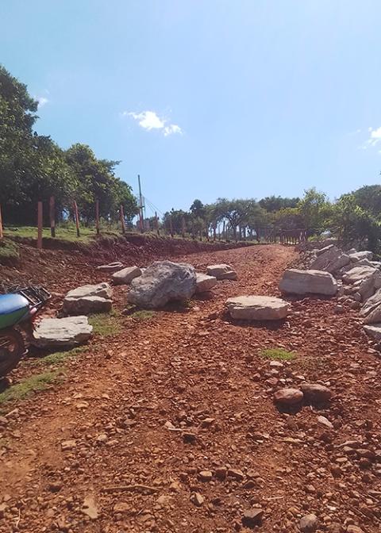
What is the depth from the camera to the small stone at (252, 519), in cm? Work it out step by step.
Edges: (242, 517), (263, 517)
Actual size across the line of sight ≈ 13.2 cm
Size in the image = 263 − 242 = 21 px
Focal length ≈ 360 px
Depth = focal length × actual size / size in the image = 360 × 13.2 / 21 = 226.3 cm
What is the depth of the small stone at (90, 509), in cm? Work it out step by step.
Edges: (85, 498), (95, 519)
Actual size across the line of sight ≈ 16.0 cm
Size in the image = √((95 − 85)² + (519 − 498)²) = 23 px
Depth = focal length × actual size / size in the image = 360 × 16.0 / 23 = 250.4 cm
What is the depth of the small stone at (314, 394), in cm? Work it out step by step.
Edges: (300, 390), (331, 391)
Actual size across the line of sight ≈ 30.4 cm
Size in the image = √((331 − 300)² + (391 − 390)²) = 31 px
Depth = focal length × actual size / size in the image = 360 × 30.4 / 31 = 353.0 cm
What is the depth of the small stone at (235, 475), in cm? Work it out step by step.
Edges: (227, 469), (244, 477)
Actual size across the line of sight ≈ 13.8 cm
Size in the image = √((244 − 227)² + (477 − 469)²) = 19 px
Depth = focal length × actual size / size in the image = 360 × 13.8 / 19 = 261.5 cm
